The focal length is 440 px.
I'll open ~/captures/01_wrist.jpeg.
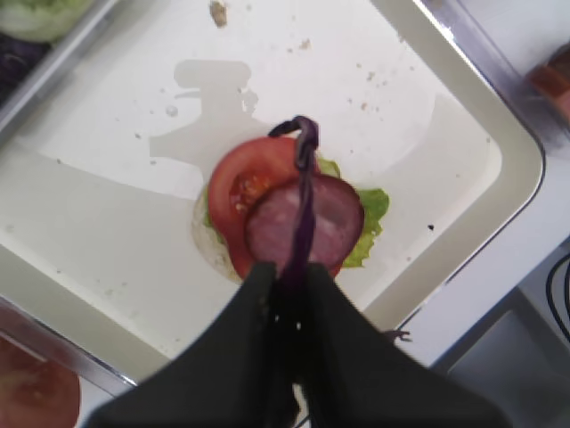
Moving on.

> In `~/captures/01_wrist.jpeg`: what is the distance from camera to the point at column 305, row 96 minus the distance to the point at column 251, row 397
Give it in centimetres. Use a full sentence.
The point at column 305, row 96 is farther from the camera than the point at column 251, row 397 by 17.9 cm.
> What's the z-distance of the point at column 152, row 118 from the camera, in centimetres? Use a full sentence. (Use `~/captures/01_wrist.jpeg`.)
The point at column 152, row 118 has a depth from the camera of 23.2 cm.
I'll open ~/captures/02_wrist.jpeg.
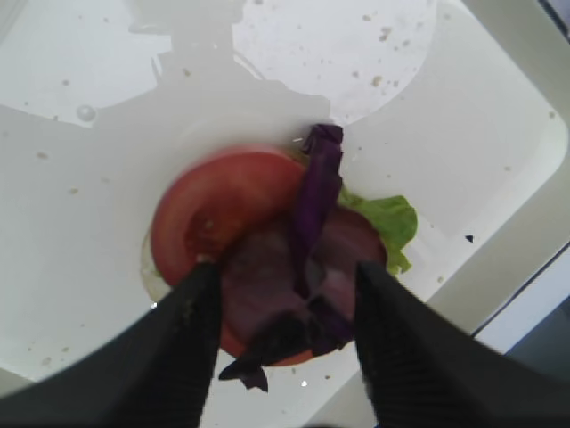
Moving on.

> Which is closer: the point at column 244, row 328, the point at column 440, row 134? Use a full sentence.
Between the point at column 244, row 328 and the point at column 440, row 134, the one closer to the camera is the point at column 244, row 328.
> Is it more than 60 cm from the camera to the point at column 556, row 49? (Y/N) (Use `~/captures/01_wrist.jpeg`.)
N
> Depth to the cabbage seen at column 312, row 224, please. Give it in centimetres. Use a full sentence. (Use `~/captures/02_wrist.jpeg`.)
The range from the camera to the cabbage seen at column 312, row 224 is 13.9 cm.
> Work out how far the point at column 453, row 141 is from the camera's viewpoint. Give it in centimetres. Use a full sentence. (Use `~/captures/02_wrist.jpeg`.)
Measured from the camera, the point at column 453, row 141 is 18.2 cm away.
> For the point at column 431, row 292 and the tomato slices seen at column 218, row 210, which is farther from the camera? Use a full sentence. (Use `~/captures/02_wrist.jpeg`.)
Comparing how far the point at column 431, row 292 and the tomato slices seen at column 218, row 210 are from the camera, the farther is the point at column 431, row 292.
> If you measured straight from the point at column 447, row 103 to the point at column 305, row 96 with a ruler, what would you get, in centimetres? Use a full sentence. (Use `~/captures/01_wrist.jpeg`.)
The distance separating the point at column 447, row 103 and the point at column 305, row 96 is roughly 8.3 cm.
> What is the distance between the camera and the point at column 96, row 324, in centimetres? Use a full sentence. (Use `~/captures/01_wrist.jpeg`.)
The point at column 96, row 324 appears at a camera distance of 24.8 cm.
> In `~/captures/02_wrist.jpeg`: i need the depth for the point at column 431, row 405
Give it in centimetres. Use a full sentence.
The distance between the lens and the point at column 431, row 405 is 6.6 cm.
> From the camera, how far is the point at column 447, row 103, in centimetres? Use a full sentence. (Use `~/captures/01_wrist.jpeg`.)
Relative to the camera, the point at column 447, row 103 sits at a depth of 25.3 cm.
